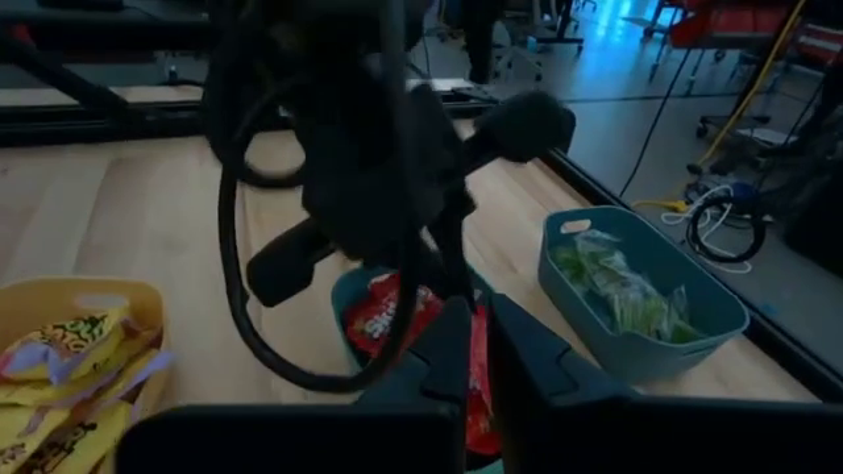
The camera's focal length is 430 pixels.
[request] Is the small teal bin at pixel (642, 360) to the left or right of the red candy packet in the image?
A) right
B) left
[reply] A
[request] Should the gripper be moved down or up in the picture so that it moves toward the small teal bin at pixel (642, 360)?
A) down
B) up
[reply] A
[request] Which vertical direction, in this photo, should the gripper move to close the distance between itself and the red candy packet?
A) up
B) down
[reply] B
